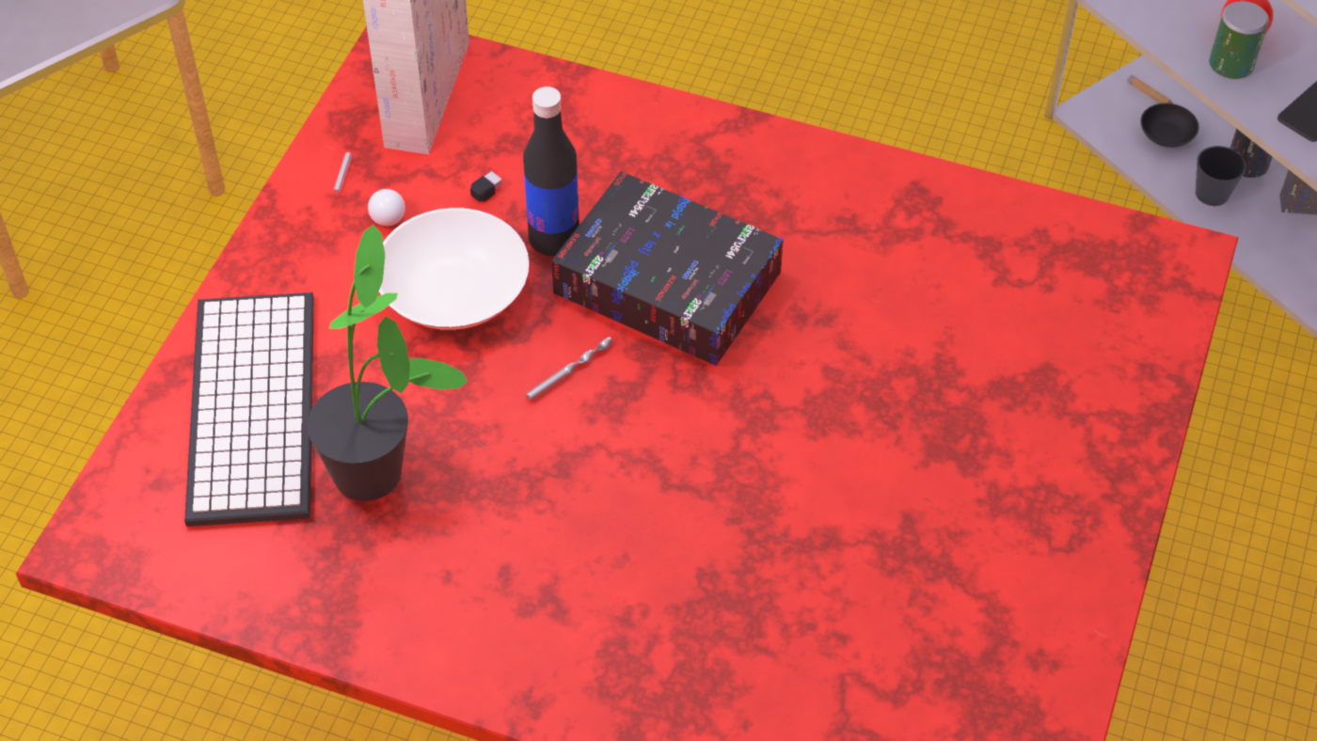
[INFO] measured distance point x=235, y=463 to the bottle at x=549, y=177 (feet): 1.5
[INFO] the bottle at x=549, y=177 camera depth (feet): 7.8
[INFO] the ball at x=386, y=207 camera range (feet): 8.1
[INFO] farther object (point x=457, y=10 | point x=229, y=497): point x=457, y=10
